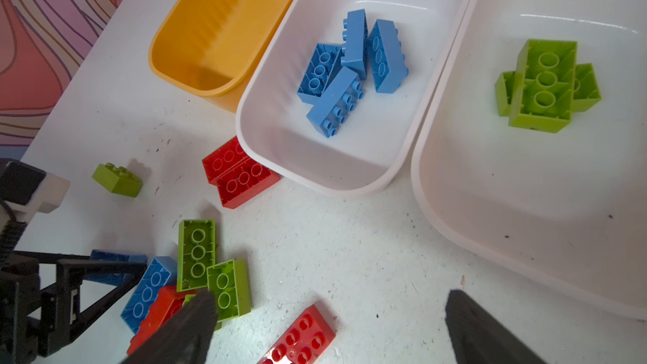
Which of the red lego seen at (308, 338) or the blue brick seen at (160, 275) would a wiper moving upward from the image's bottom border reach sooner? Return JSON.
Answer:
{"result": "the red lego"}
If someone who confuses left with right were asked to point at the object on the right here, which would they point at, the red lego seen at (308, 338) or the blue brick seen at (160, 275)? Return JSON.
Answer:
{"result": "the blue brick"}
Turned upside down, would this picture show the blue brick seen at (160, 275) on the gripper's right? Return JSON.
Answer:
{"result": "yes"}
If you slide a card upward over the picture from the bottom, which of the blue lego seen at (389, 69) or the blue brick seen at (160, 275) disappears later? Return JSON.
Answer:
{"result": "the blue lego"}
